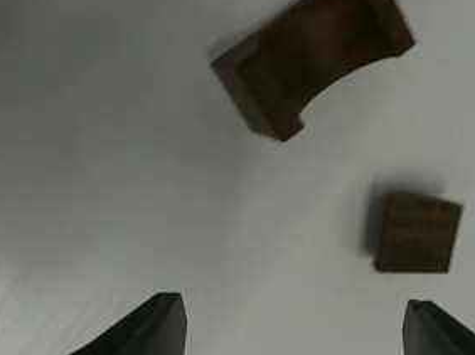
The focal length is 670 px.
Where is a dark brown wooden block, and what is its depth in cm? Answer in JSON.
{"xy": [342, 27], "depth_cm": 22.5}
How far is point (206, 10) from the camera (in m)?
0.222
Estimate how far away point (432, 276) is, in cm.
28.8
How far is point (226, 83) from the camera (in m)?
0.226
